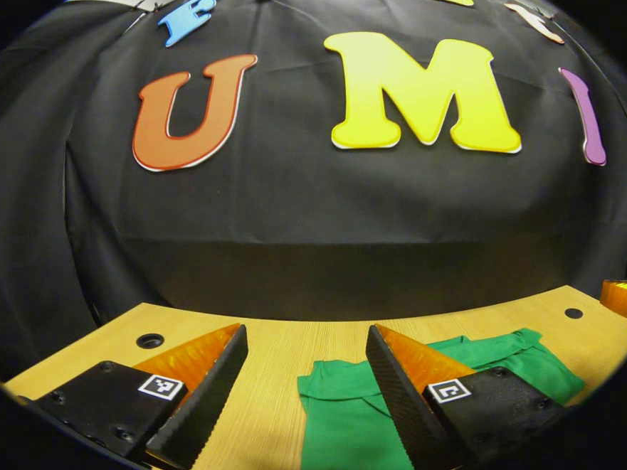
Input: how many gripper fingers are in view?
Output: two
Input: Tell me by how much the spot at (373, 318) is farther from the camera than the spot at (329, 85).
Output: 3.7 inches
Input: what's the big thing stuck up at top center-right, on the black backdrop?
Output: It's a yellow cutout of the letter M.
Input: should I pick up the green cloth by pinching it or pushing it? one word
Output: Pinching
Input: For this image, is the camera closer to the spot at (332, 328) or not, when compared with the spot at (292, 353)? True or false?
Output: false
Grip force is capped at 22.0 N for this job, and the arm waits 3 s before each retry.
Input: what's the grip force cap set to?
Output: 22.0 N
